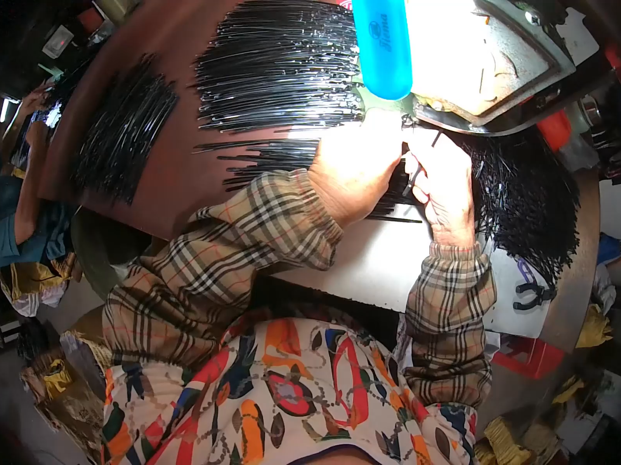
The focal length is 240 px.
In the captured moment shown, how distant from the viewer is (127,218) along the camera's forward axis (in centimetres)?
29.1

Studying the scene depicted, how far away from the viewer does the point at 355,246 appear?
30.0cm

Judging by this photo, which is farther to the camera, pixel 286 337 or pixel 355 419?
pixel 286 337

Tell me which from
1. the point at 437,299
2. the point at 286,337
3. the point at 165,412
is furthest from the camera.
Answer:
the point at 286,337

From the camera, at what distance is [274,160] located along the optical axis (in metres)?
0.29

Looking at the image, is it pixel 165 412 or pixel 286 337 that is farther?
pixel 286 337

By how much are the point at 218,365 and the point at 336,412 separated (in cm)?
12.3

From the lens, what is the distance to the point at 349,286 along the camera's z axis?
0.30 meters

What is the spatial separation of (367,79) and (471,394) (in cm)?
31.6

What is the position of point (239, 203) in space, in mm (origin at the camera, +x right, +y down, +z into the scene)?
(-58, -24, 187)

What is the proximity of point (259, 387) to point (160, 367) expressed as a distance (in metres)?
0.09

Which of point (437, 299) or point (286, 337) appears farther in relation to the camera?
point (286, 337)

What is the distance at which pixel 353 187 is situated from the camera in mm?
190

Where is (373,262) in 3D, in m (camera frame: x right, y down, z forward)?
(0.082, 0.039, 0.299)

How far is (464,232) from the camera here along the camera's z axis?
0.21 metres

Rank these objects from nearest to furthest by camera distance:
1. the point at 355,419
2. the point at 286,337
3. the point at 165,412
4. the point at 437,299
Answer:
the point at 165,412 → the point at 355,419 → the point at 437,299 → the point at 286,337

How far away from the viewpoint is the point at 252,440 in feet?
0.41

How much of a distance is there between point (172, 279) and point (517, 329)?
556 millimetres

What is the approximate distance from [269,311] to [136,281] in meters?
0.27

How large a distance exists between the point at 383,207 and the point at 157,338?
0.29 metres

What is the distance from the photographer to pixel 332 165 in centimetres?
19.3

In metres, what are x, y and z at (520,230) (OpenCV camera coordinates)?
(0.343, -0.010, 0.275)

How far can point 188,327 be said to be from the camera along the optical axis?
0.630ft
